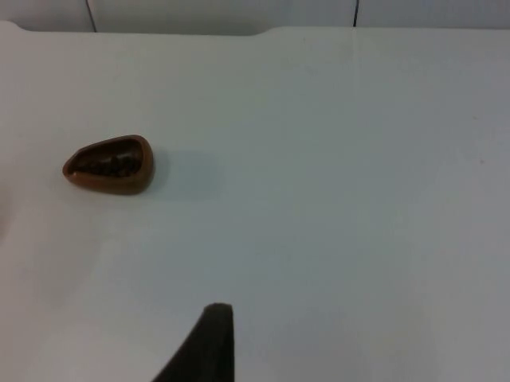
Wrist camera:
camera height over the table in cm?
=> It's 38.3 cm up.
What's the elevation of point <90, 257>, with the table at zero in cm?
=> It's 0.0 cm up.
